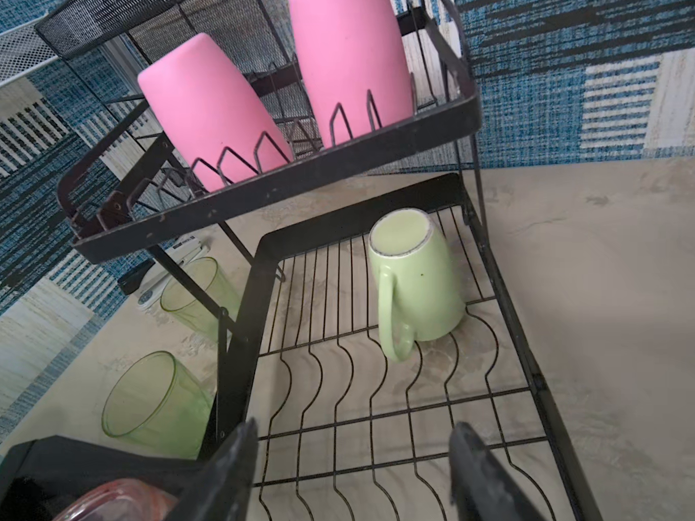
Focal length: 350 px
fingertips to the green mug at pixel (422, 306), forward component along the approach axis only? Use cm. 19.6 cm
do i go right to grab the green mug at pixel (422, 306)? yes
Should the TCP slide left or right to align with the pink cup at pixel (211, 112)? left
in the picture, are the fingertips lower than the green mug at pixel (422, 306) yes
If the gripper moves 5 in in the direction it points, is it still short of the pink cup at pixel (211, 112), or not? yes
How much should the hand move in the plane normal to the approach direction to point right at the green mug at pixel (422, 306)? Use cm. 6.0 cm right, then 9.3 cm down
